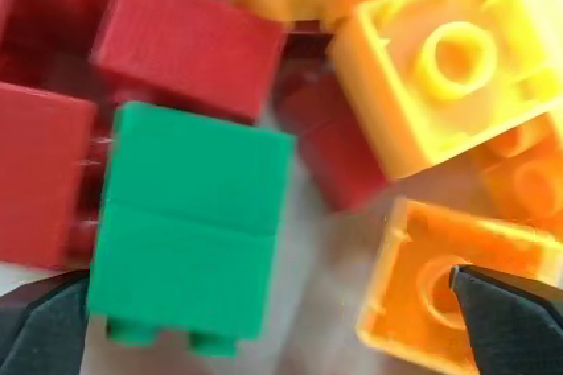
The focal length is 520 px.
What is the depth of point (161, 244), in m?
0.090
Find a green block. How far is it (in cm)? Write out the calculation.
Pixel: (181, 165)
Edge pixels: (116, 151), (286, 187)
Span in the image = √((286 - 116)² + (187 - 151)²) = 174 px
Actual span ≈ 3.0 cm
Depth = focal length × actual span / span in the image = 520 × 3.0 / 174 = 9.0 cm
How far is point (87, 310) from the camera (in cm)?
8.9
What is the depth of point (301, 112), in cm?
11.0
